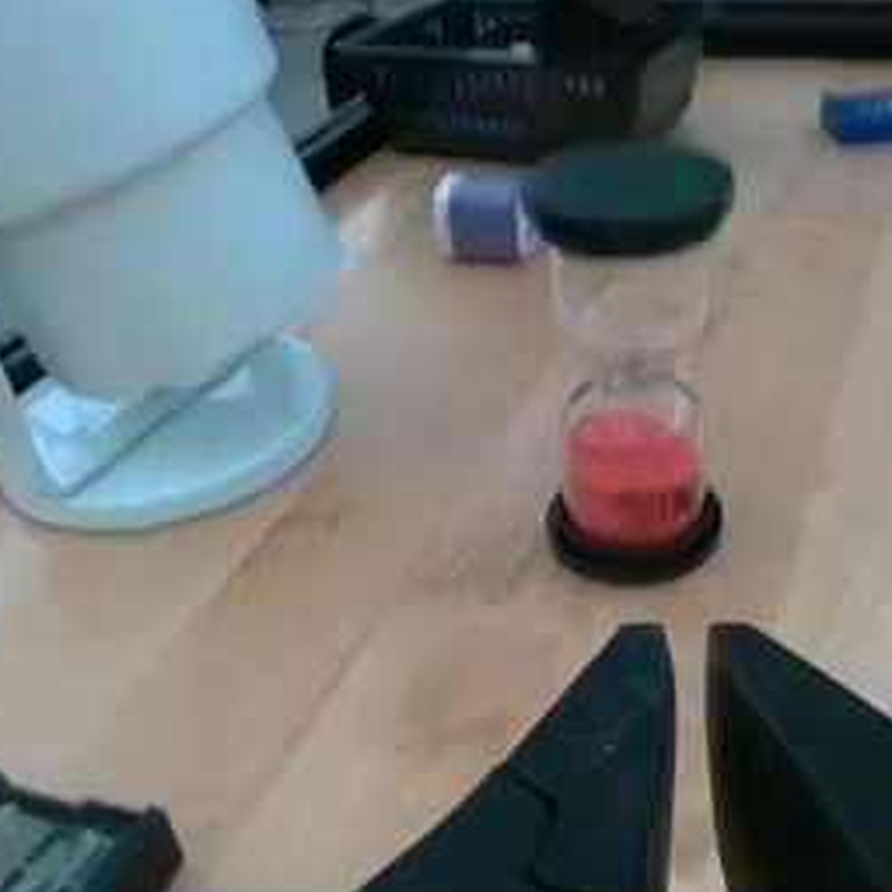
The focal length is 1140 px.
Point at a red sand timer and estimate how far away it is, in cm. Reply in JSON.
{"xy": [627, 201], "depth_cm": 23.4}
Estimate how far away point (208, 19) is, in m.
0.273
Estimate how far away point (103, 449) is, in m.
0.325
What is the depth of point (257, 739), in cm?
24.8
